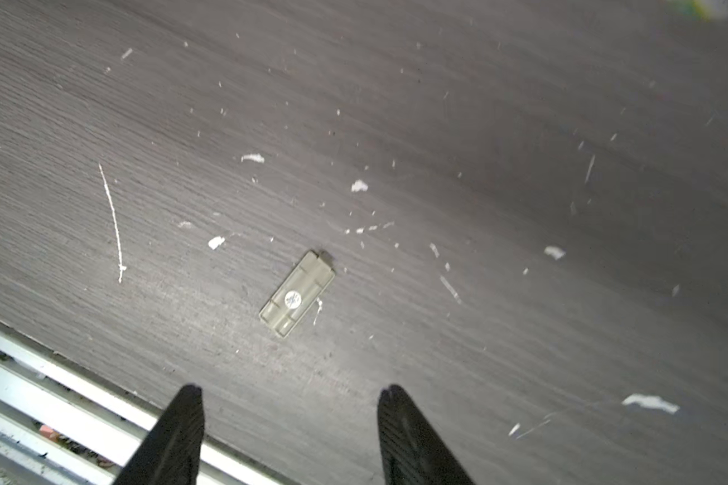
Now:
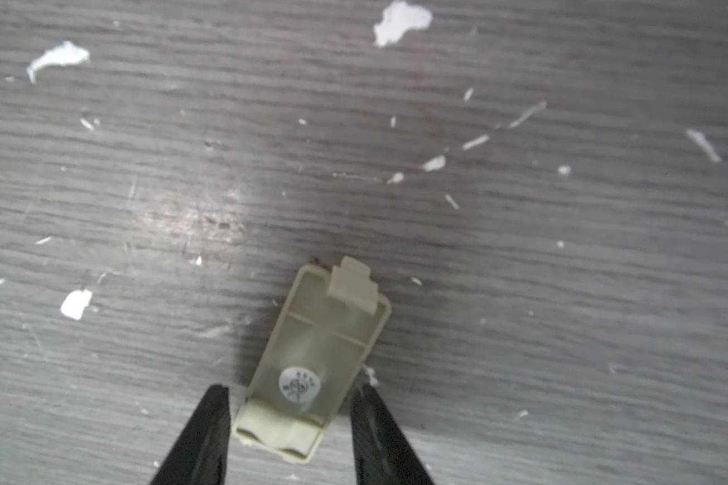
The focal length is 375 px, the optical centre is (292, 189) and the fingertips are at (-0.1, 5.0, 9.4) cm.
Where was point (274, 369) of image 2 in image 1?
[285, 290]
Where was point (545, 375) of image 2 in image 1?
[381, 321]
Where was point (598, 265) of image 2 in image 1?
[403, 281]
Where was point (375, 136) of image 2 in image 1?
[343, 216]
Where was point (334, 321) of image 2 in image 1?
[313, 275]
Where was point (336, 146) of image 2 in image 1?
[331, 215]
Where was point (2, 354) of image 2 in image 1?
[170, 255]
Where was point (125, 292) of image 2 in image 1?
[238, 243]
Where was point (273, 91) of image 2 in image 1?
[317, 191]
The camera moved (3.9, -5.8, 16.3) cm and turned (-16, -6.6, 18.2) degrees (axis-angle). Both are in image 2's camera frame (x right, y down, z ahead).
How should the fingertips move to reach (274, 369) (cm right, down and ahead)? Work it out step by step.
Same point in image 1: (285, 290)
Lens distortion: small
Without the rotation = (285, 290) rotated by (16, 6.6, -18.2) degrees = (342, 175)
Disparity in y = 175 - 369 = -194 px
Pixels from centre = 175 - 189 = -14 px
Depth = (focal length * move down - pixels from centre * move ahead) / disparity = (375 * (-5.8) - (-14) * 16.3) / (-194) = (-2175 - (-228.2)) / (-194) = -1946.8 / (-194) = 10.0 cm
Right of the camera ~ -0.5 cm
Down from the camera ~ 4.5 cm
Offset = (right, down, depth) - fingertips = (-0.5, 4.5, 10.0) - (-0.1, 5.0, 9.4) = (-0.4, -0.5, 0.6) cm
Between the fingers? maybe
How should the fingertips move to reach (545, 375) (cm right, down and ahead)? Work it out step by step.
Same point in image 1: (381, 321)
Lens distortion: small
Without the rotation = (381, 321) rotated by (16, 6.6, -18.2) degrees = (443, 175)
Disparity in y = 175 - 375 = -200 px
Pixels from centre = 175 - 189 = -14 px
Depth = (focal length * move down - pixels from centre * move ahead) / disparity = (375 * (-5.8) - (-14) * 16.3) / (-200) = (-2175 - (-228.2)) / (-200) = -1946.8 / (-200) = 9.7 cm
Right of the camera ~ 6.6 cm
Down from the camera ~ 4.5 cm
Offset = (right, down, depth) - fingertips = (6.6, 4.5, 9.7) - (-0.1, 5.0, 9.4) = (6.7, -0.5, 0.3) cm
Between the fingers? no
